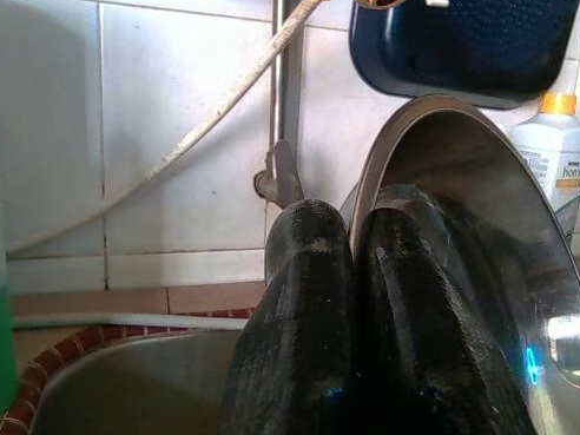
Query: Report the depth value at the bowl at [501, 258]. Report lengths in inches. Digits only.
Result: 8.5
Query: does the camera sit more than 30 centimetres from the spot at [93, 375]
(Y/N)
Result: Y
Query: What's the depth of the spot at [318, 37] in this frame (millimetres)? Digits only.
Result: 478
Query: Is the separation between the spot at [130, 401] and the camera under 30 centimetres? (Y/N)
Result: N
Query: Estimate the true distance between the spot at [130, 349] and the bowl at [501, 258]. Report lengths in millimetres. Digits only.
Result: 317
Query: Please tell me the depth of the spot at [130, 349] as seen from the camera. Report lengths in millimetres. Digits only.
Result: 409
